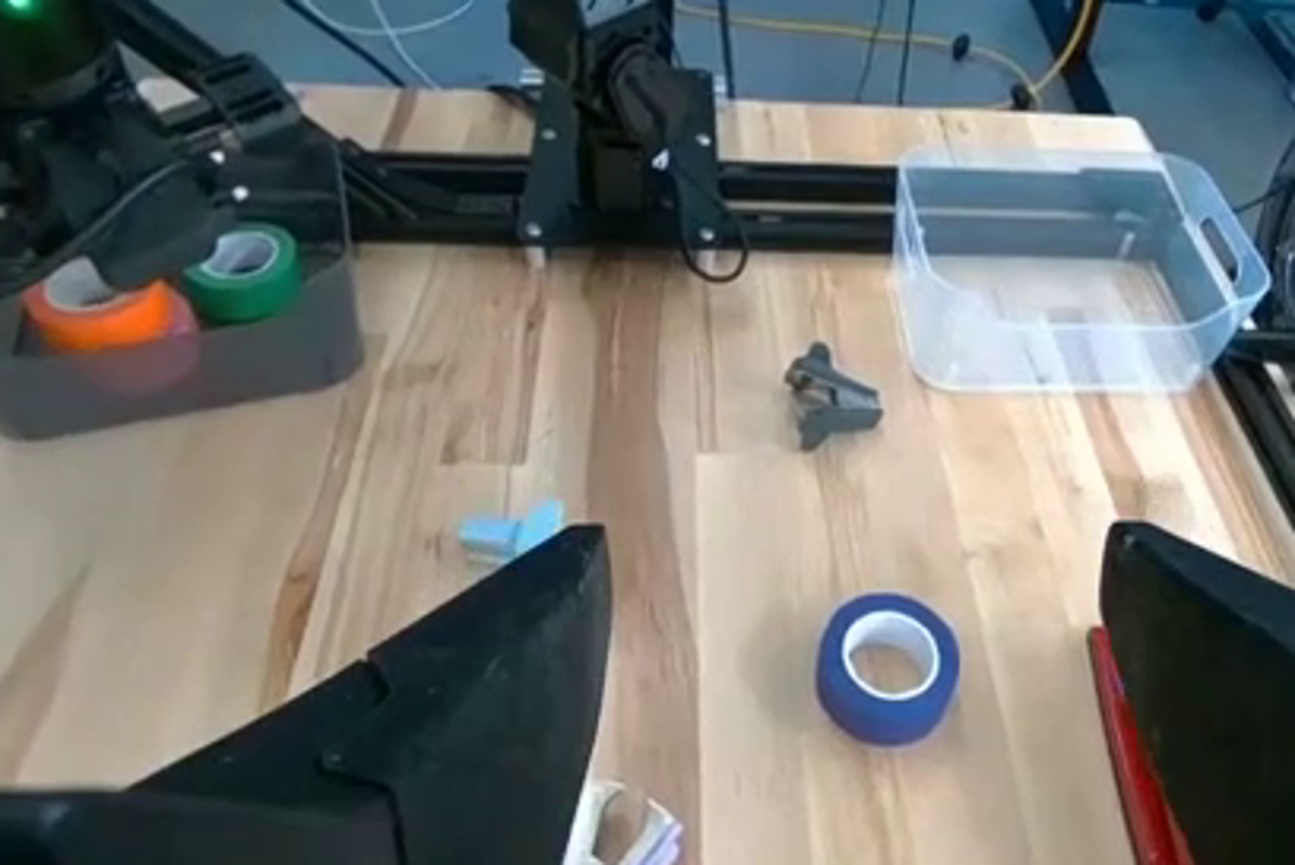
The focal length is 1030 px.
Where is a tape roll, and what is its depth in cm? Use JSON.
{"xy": [878, 622], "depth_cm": 46.5}
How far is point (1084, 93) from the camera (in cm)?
269.1
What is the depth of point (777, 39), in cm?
278.4
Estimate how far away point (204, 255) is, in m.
0.450
